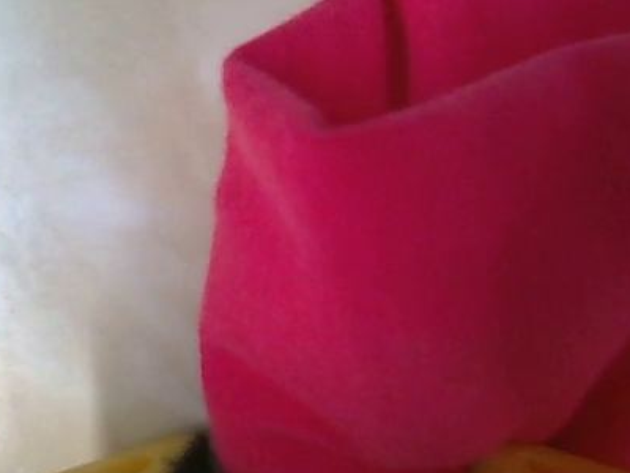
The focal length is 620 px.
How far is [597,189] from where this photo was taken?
74mm

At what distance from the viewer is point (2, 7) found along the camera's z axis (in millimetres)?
80

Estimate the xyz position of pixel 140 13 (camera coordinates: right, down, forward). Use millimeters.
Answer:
(-23, -29, 81)

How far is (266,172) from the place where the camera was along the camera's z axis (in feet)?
0.244

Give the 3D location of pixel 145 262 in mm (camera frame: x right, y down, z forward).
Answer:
(-24, 4, 88)

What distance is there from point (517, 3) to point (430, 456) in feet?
0.202

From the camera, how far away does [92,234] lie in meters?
0.087

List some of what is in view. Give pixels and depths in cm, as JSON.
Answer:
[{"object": "pink cloth", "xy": [509, 210], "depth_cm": 7.3}]

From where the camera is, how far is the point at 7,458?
92mm

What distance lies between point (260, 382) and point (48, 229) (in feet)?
0.118

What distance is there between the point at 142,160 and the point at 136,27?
17 millimetres

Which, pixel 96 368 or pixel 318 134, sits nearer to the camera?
pixel 318 134

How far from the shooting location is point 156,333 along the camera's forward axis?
9.0 centimetres

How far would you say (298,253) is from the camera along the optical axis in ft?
0.245

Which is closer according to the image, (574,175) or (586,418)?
(574,175)

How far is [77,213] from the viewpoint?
0.086 meters

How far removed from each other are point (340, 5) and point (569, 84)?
0.100 feet
